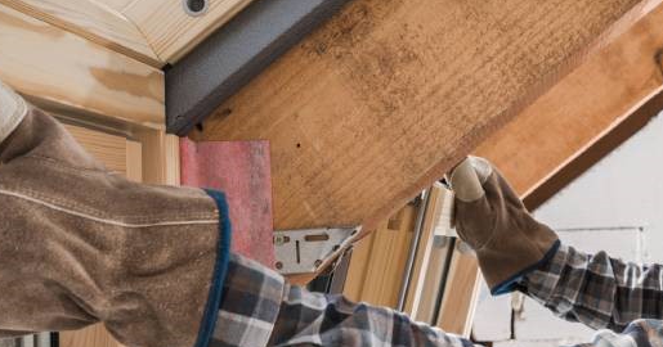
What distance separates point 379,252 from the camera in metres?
1.83

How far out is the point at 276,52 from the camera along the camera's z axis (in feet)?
3.48

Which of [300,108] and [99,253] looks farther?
[300,108]

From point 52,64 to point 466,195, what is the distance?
0.96m

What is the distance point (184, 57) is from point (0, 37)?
300 mm

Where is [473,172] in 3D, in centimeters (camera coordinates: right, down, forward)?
(24, 0, 166)

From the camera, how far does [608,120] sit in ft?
7.52

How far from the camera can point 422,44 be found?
1076 mm

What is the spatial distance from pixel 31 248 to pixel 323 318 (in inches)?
8.7

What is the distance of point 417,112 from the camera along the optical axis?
3.54 feet

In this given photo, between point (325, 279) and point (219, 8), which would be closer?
point (219, 8)

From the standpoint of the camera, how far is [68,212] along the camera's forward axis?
2.31 ft

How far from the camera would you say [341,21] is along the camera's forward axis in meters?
1.08

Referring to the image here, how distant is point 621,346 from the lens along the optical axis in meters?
0.84

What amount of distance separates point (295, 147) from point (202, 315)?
1.23 feet

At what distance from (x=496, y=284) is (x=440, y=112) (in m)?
0.73

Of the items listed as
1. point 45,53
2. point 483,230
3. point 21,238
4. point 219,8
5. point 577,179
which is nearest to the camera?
point 21,238

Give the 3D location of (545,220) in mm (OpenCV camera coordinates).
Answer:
(626, 138, 2908)

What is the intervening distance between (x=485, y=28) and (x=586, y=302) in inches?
30.3

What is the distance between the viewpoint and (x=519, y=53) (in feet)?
3.54

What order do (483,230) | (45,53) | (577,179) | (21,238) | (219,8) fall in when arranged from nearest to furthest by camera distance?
(21,238), (45,53), (219,8), (483,230), (577,179)

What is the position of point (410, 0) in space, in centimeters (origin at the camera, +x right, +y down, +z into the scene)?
(8, -19, 108)

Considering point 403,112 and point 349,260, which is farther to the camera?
point 349,260
